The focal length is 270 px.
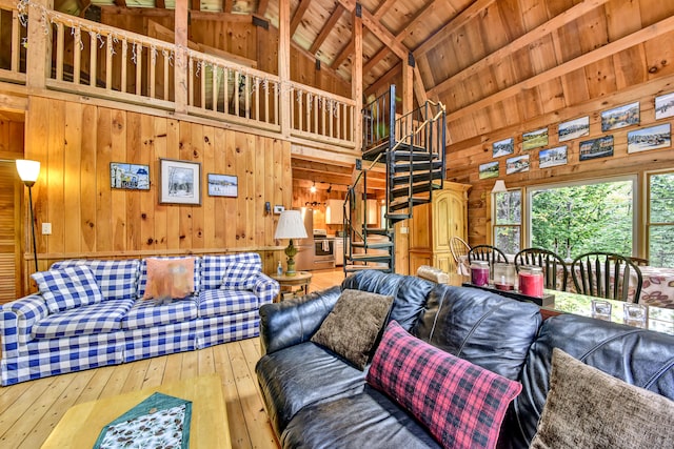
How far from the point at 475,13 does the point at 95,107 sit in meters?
5.23

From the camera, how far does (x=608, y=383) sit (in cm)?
71

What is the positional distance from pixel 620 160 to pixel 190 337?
5.45 meters

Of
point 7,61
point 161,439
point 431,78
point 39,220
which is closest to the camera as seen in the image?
point 161,439

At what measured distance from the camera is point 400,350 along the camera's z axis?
3.92 feet

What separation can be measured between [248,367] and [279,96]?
149 inches

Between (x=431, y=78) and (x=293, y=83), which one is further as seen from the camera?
(x=431, y=78)

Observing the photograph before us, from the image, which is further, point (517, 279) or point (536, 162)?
point (536, 162)

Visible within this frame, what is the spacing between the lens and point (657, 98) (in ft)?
10.2

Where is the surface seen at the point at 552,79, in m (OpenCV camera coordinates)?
(3.10, -2.09, 3.83)

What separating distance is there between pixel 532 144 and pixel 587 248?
1738mm

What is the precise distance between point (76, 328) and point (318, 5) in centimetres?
596

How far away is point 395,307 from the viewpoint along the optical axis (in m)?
1.57

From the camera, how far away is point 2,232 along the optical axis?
343cm

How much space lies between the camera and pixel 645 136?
10.6ft

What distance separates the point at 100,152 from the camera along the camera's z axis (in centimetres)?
298

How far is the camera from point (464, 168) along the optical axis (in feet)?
17.2

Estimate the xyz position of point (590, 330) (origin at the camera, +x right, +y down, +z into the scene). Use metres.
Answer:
(0.88, 0.37, 0.92)

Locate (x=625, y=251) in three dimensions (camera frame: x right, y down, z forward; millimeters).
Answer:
(3632, 345, 3355)

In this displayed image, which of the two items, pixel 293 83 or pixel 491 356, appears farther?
pixel 293 83

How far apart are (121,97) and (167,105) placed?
451 mm

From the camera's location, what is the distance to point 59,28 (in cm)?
286

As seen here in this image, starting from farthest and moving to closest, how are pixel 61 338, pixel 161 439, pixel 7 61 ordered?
pixel 7 61
pixel 61 338
pixel 161 439
